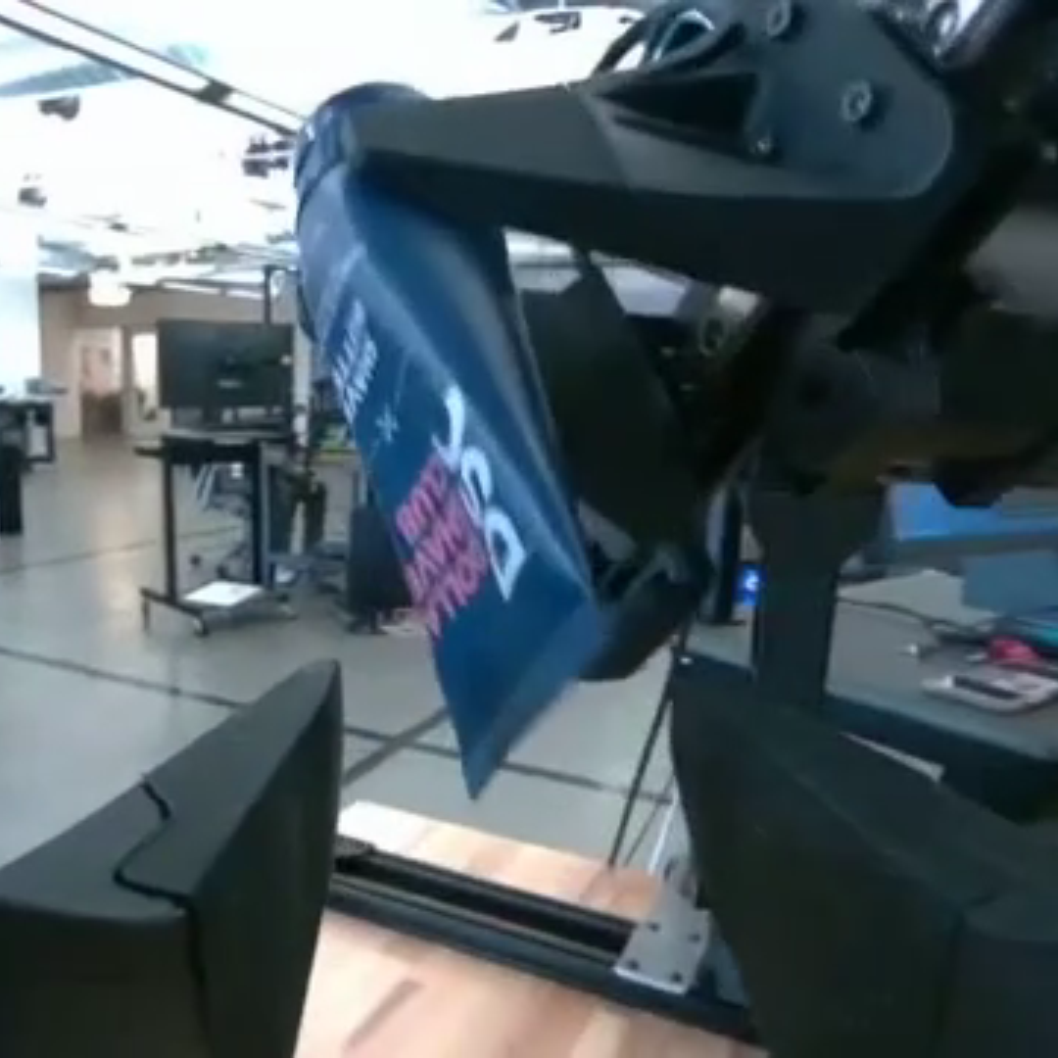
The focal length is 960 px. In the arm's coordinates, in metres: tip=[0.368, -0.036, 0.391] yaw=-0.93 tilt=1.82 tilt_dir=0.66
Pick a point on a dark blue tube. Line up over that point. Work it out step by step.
Dark blue tube: at (409, 304)
Going straight down, the gripper lands at: (510, 703)
Error right in the image ≈ -0.017 m
Error up in the image ≈ 0.021 m
Image right, in the arm's axes = (cos(yaw), sin(yaw)) = (cos(-0.93), sin(-0.93)) = (0.598, -0.802)
Image up, in the arm's axes = (-sin(yaw), cos(yaw)) = (0.802, 0.598)
Move = error right × image right + error up × image up = -0.017 × (0.598, -0.802) + 0.021 × (0.802, 0.598) = (0.007, 0.026) m
New position = tip + move = (0.368, -0.036) + (0.007, 0.026) = (0.375, -0.010) m
Distance to move = √(0.007² + 0.026²) = 0.027 m
Lined up already (within 0.02 m)? 0.027 ≥ 0.02, so no
